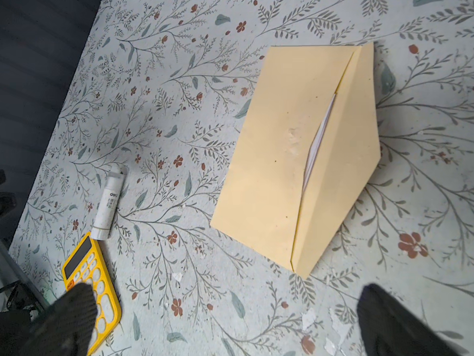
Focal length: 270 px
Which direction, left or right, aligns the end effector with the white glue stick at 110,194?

left

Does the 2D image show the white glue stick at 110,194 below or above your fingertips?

above

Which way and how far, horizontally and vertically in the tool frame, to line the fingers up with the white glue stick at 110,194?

17.6 centimetres to the left, 16.6 centimetres down

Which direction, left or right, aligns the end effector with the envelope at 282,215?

right

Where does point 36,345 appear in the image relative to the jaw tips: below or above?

below

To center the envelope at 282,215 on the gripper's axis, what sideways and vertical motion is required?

5.8 centimetres to the right, 9.4 centimetres down

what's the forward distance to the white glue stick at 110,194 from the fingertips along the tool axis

approximately 28.2 centimetres

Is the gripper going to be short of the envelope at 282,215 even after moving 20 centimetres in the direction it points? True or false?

false

